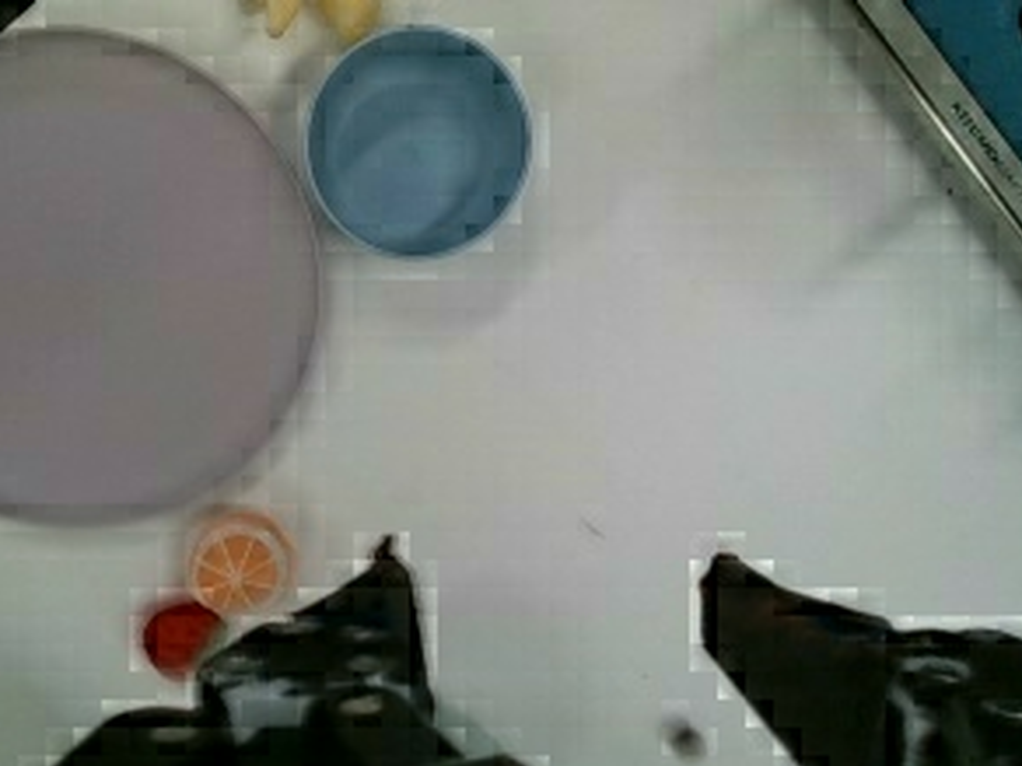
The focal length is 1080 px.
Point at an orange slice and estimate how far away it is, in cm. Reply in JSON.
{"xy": [243, 550], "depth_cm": 51.5}
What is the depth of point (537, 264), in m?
0.526
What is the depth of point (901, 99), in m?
0.530
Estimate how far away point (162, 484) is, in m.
0.518
